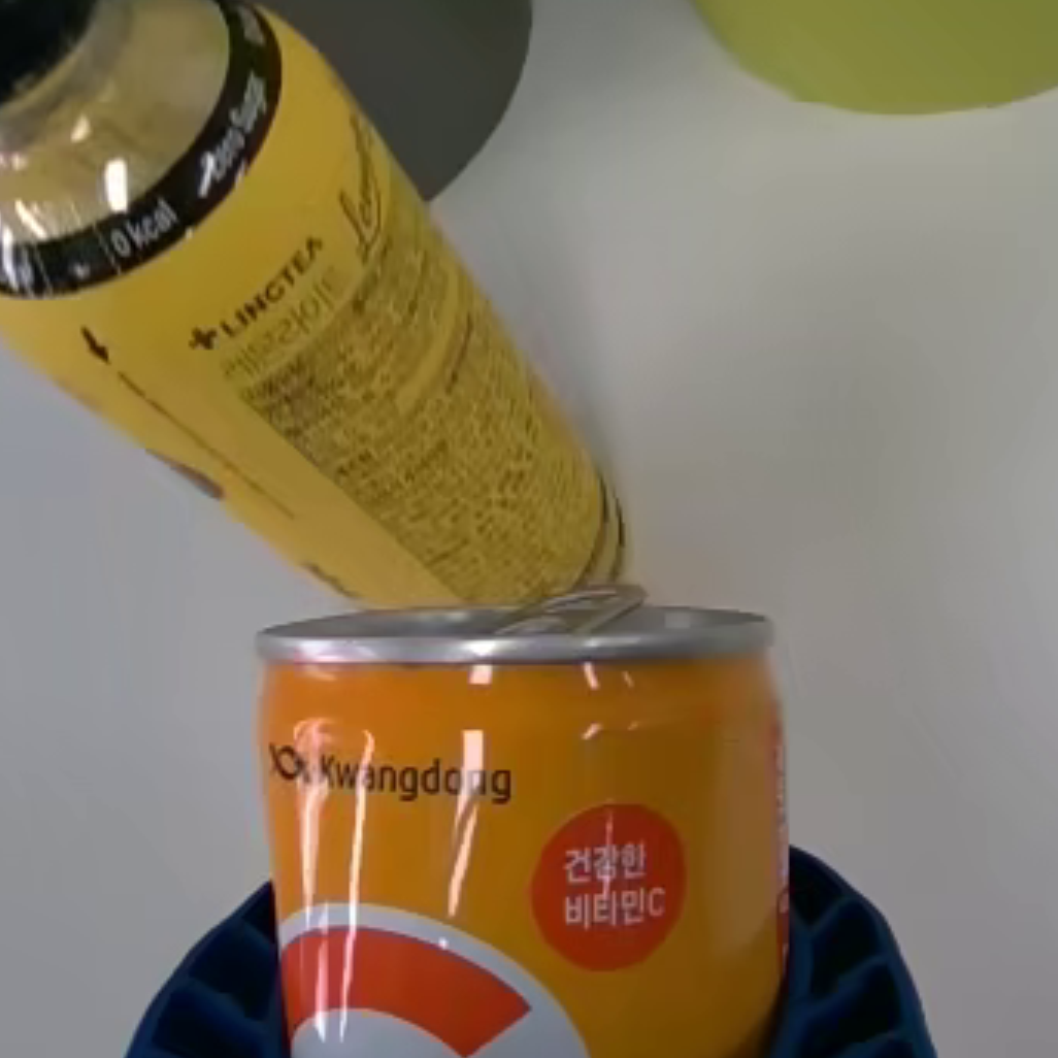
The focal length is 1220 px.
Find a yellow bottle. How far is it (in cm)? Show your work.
Position in the image: (202, 233)
Edge pixels: (11, 346), (361, 112)
Size in the image = √((361 − 11)² + (346 − 112)²) = 421 px
Actual size ≈ 5.9 cm
Depth = focal length × actual size / size in the image = 1220 × 5.9 / 421 = 17.1 cm
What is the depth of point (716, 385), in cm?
31.2
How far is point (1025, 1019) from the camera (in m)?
0.23
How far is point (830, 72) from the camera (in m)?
0.32
